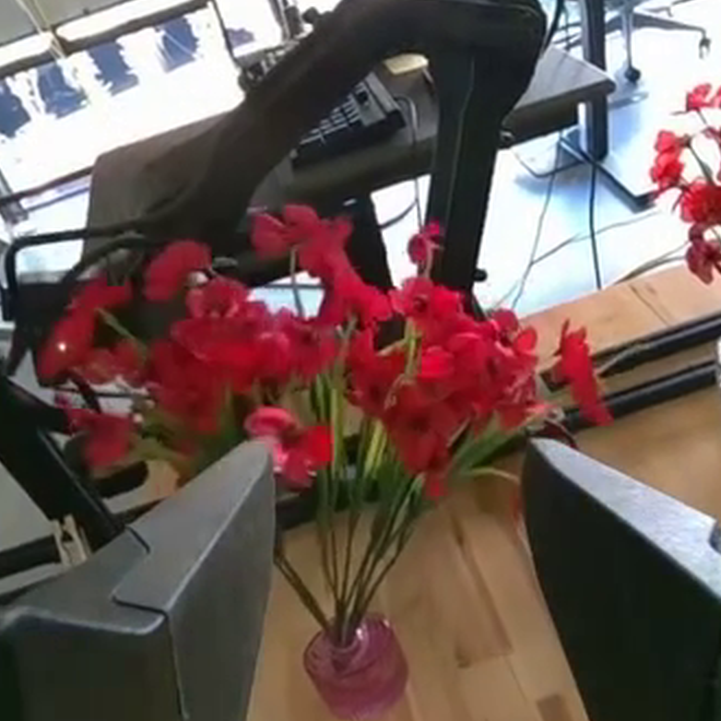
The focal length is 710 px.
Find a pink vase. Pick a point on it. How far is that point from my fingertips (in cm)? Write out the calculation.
Where the fingertips would meet: pixel (418, 470), depth ≈ 10.9 cm
Pink vase: pixel (357, 671), depth ≈ 49.6 cm
Forward = object depth − fingertip depth = 49.6 − 10.9 = 38.7 cm
Right of the fingertips ≈ -0.5 cm
Down from the fingertips ≈ 20.8 cm
Total distance = √(forward² + right² + down²) = √(38.7² + (-0.5)² + 20.8²) = 43.9 cm
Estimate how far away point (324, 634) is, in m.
0.51
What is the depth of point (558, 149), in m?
2.82
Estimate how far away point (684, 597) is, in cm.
6.6
